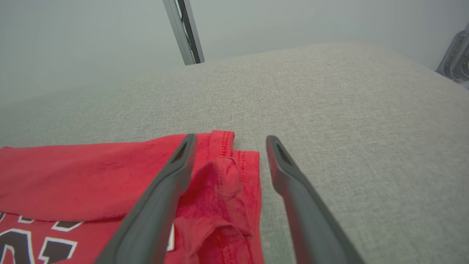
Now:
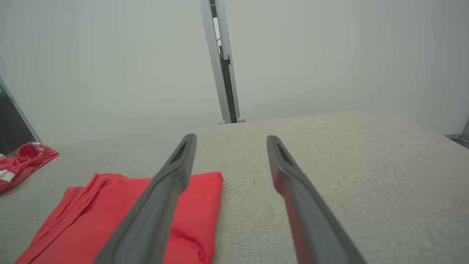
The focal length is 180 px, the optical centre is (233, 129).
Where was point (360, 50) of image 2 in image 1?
out of view
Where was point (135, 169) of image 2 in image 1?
[52, 128]
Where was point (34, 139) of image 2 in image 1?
out of view
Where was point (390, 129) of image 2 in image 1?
[363, 57]
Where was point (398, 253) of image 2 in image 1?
[353, 205]
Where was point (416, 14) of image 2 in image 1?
out of view
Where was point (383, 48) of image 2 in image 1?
out of view
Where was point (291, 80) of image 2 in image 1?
[259, 11]
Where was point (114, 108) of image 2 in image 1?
[51, 61]
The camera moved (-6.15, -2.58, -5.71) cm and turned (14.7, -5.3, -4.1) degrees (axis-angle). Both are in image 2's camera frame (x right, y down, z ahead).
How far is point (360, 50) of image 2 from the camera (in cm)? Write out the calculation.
In image 1: out of view, so can't triangulate
Depth ≈ 61.7 cm
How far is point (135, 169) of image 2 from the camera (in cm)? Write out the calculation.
In image 1: (52, 128)
Lens distortion: too large to triangulate
Depth ≈ 32.8 cm
